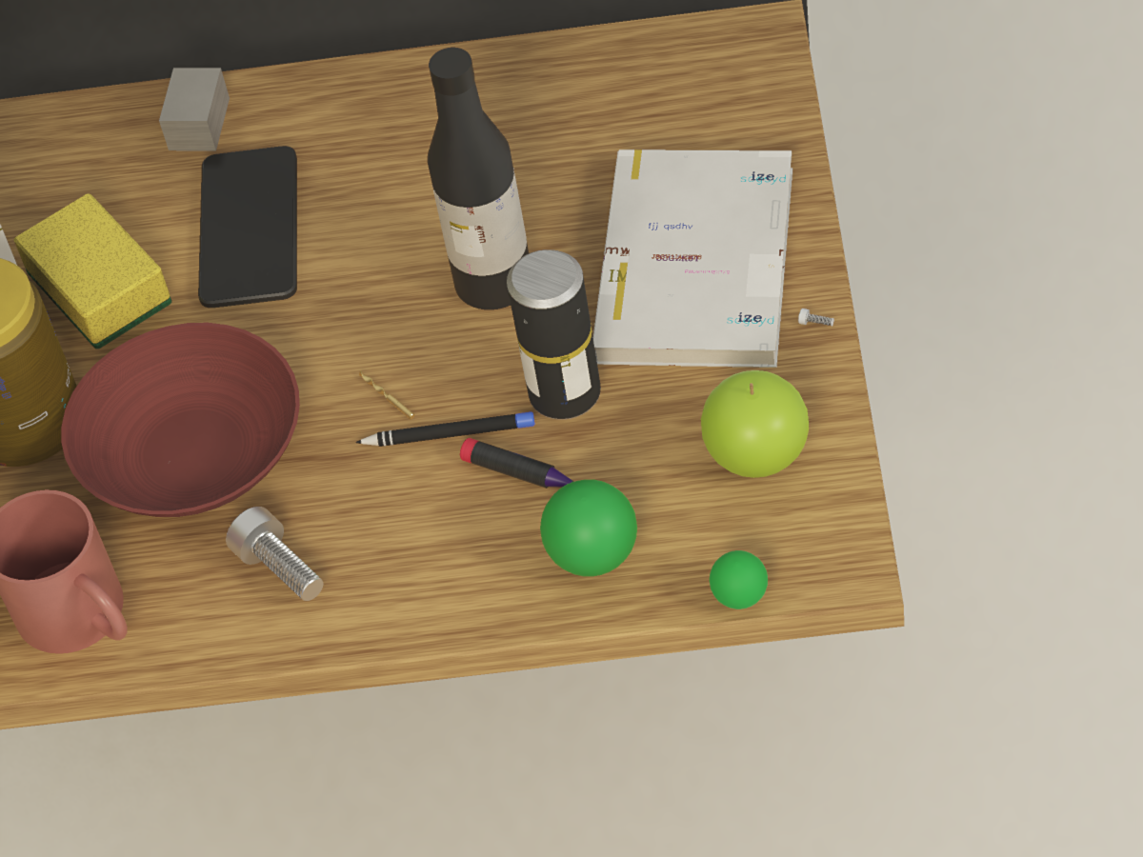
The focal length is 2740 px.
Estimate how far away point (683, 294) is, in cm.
201.8
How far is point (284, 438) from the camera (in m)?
1.97
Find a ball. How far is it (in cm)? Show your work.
Position in the image: (589, 528)
Edge pixels: (554, 493), (622, 561)
Size in the image = √((622 - 554)² + (561 - 493)²) = 96 px
Real size ≈ 6.5 cm
Distance from the camera = focal length · real size / size in the image = 2740 · 6.5 / 96 = 185.5 cm
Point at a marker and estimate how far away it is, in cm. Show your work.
Position in the image: (511, 464)
Edge pixels: (461, 447), (568, 483)
Size in the image = √((568 - 461)² + (483 - 447)²) = 113 px
Real size ≈ 8.4 cm
Distance from the camera = focal length · real size / size in the image = 2740 · 8.4 / 113 = 203.7 cm
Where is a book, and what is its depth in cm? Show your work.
Position in the image: (694, 259)
Edge pixels: (605, 250), (784, 265)
Size in the image = √((784 - 605)² + (265 - 250)²) = 180 px
Real size ≈ 13.5 cm
Distance from the camera = focal length · real size / size in the image = 2740 · 13.5 / 180 = 205.5 cm
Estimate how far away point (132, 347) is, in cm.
201.8
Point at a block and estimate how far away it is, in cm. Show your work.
Position in the image: (194, 109)
Edge pixels: (184, 149), (204, 67)
Size in the image = √((204 - 184)² + (149 - 67)²) = 84 px
Real size ≈ 6.9 cm
Distance from the camera = focal length · real size / size in the image = 2740 · 6.9 / 84 = 225.1 cm
